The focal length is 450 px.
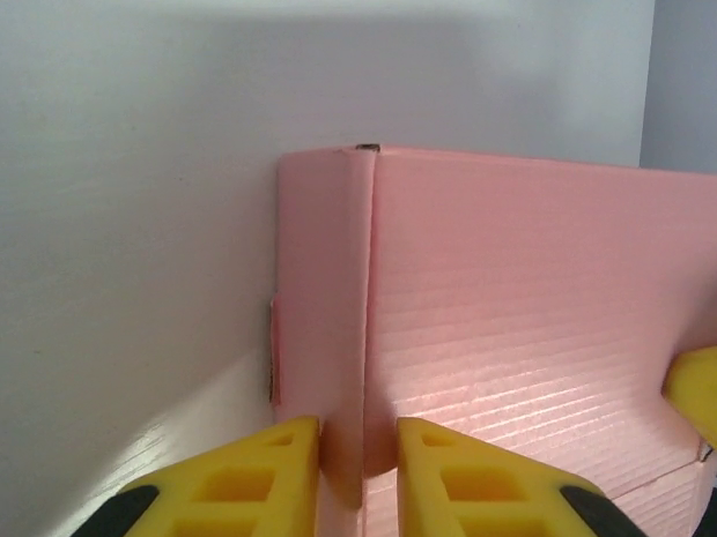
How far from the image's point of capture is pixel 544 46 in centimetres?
27.7

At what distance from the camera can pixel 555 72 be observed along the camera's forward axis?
0.297 metres

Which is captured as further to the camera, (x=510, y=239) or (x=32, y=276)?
(x=510, y=239)

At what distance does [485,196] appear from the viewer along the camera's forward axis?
0.331 ft

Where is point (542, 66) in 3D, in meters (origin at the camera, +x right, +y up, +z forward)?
(0.114, 0.125, 0.279)

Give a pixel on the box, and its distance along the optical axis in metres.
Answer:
(534, 329), 0.119 metres

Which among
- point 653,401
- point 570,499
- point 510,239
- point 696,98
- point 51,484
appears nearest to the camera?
point 570,499

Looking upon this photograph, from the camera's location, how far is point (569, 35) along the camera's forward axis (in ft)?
1.024

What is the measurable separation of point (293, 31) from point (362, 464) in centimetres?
10.9

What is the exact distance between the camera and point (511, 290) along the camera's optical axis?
111 mm

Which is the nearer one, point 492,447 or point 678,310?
point 492,447

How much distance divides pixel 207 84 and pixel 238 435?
88 millimetres

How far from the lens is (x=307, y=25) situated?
12.4 centimetres

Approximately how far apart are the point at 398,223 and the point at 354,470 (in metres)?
0.051

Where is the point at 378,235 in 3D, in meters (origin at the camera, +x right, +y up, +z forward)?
(0.004, 0.006, 0.087)

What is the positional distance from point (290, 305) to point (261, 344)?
0.016 m

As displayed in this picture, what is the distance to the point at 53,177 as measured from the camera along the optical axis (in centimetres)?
8.0

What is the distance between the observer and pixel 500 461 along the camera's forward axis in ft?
0.234
